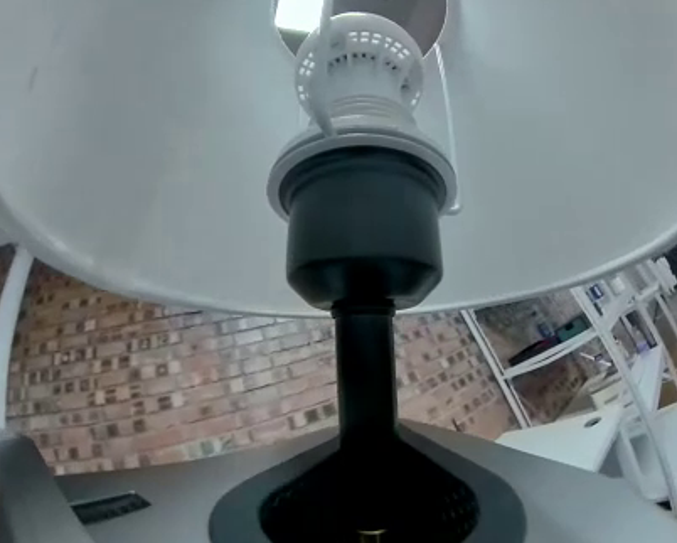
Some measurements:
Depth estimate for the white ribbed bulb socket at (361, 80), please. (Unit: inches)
Approximately 3.5 in.
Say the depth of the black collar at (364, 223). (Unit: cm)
The black collar at (364, 223) sits about 7.4 cm away.
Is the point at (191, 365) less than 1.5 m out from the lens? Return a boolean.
true
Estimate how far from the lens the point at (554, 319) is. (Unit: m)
1.757 m.
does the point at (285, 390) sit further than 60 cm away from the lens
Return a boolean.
true
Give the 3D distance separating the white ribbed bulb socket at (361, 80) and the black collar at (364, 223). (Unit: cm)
approx 6.4 cm
